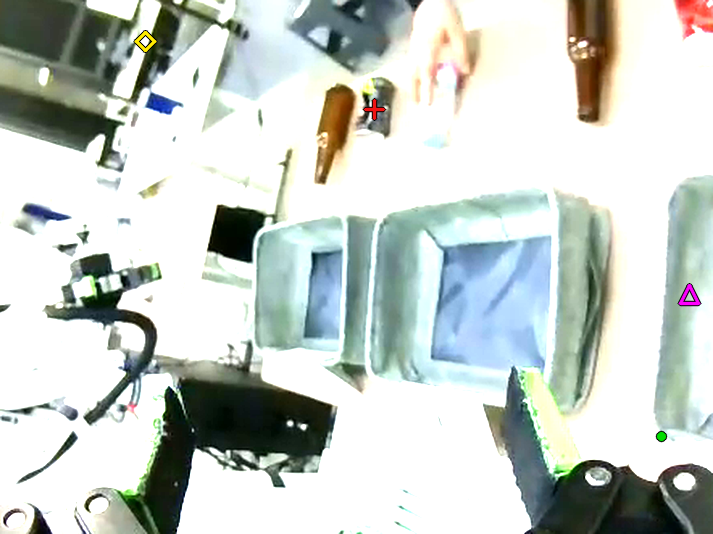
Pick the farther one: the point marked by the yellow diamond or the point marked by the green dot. The point marked by the yellow diamond
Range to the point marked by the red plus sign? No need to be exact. 97 cm
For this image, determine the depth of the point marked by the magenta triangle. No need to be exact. 47 cm
